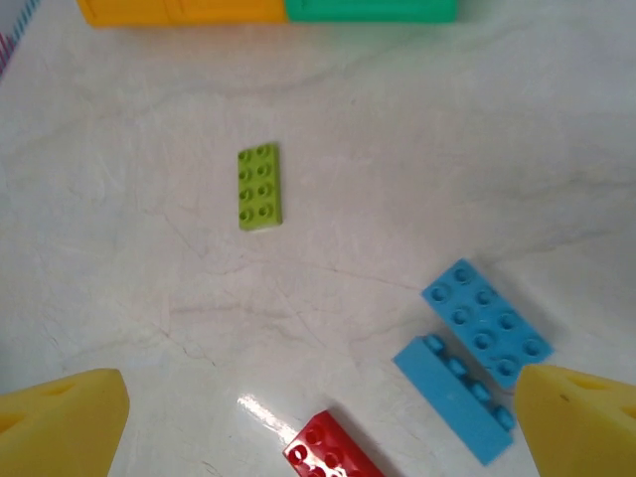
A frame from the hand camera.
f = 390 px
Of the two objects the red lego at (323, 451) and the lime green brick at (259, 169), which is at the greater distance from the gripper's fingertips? The lime green brick.
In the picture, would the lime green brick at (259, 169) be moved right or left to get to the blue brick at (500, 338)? Right.
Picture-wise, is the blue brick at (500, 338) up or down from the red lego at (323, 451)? Up.
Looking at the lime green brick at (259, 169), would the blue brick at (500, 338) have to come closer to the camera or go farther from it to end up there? Farther.
